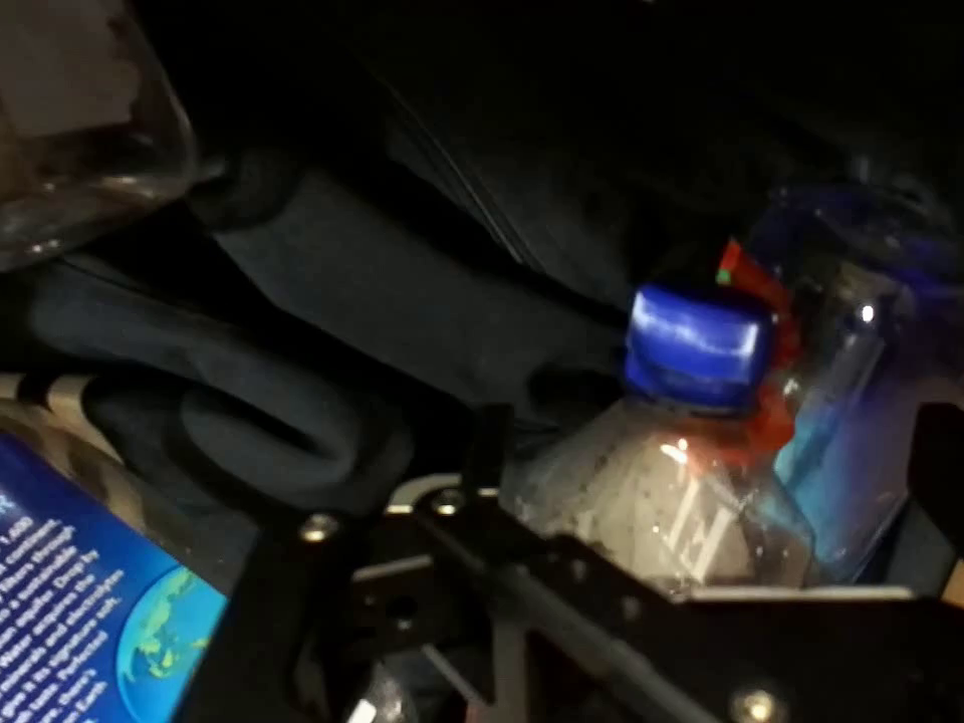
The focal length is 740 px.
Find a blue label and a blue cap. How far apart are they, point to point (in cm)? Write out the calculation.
Blue label: pixel (76, 616), depth ~ 16.5 cm
Blue cap: pixel (701, 332), depth ~ 15.6 cm
Gap in the image plane ~ 15.2 cm
Depth gap = 16.5 - 15.6 = 0.9 cm
Total distance = sqrt(gap in the image plane**2 + depth gap**2) = sqrt(15.2**2 + 0.9**2) = 15.2 cm
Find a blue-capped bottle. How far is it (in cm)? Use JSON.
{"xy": [656, 485], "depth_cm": 15.8}
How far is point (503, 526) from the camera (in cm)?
11.0
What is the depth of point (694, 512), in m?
0.157
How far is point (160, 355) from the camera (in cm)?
17.0
